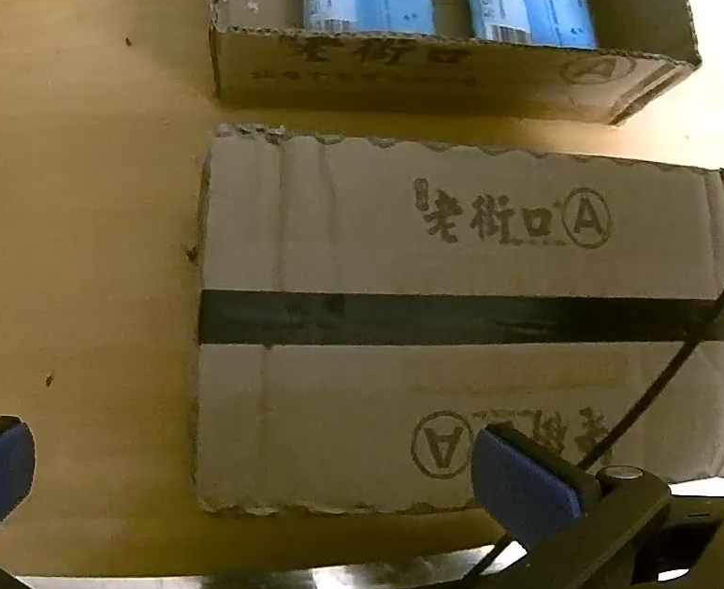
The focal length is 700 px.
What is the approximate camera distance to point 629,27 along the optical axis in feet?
1.097

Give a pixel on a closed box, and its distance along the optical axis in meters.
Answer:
[463, 319], 0.239 meters

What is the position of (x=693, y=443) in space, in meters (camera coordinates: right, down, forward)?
(0.136, 0.060, 0.256)

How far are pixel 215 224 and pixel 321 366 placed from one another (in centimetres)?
5.8

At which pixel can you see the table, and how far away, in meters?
[70,29], 0.304 meters

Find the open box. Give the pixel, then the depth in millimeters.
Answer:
(444, 76), 294 millimeters

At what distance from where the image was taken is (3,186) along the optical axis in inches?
11.35

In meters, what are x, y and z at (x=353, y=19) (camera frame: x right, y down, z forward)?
(-0.001, -0.126, 0.303)

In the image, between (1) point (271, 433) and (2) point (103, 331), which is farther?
(2) point (103, 331)

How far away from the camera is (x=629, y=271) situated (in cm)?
25.6

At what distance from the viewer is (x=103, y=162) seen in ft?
0.986

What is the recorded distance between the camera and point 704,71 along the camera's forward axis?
38.8cm

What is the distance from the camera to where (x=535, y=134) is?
35.0 centimetres

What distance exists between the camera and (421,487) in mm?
228

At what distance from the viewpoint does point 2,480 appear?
10.9 cm

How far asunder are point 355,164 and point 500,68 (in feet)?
0.319

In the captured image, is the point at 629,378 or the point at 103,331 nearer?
the point at 629,378

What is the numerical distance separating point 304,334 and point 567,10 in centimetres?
23.2

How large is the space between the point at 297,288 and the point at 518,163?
95mm
